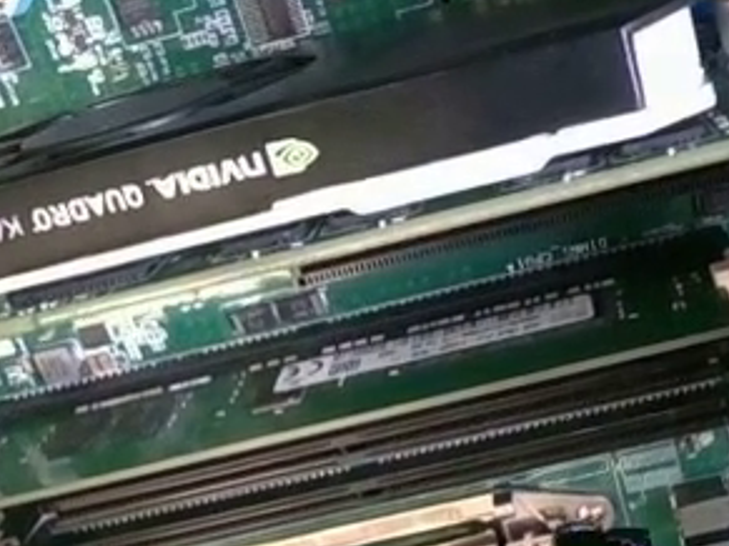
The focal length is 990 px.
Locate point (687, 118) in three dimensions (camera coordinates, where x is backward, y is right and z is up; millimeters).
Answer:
(-93, 32, 15)

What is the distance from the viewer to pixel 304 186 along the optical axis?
97 millimetres

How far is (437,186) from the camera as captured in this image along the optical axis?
9.6 centimetres

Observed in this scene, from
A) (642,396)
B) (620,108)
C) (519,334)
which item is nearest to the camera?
(620,108)

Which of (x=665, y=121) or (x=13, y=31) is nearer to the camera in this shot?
(x=665, y=121)

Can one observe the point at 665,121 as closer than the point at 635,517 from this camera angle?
Yes

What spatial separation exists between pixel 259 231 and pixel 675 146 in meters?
0.042

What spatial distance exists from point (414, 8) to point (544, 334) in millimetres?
56

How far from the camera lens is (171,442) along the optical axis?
0.533ft

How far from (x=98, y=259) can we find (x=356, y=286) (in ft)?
0.259

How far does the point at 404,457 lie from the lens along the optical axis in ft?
0.623

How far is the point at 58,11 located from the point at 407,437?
93mm

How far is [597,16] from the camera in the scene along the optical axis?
0.091 m

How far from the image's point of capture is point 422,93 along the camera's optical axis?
0.092 m

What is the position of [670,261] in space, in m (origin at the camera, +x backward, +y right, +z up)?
(-0.161, 0.051, 0.002)

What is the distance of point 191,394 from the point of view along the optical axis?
176mm

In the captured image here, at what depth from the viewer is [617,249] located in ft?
0.556
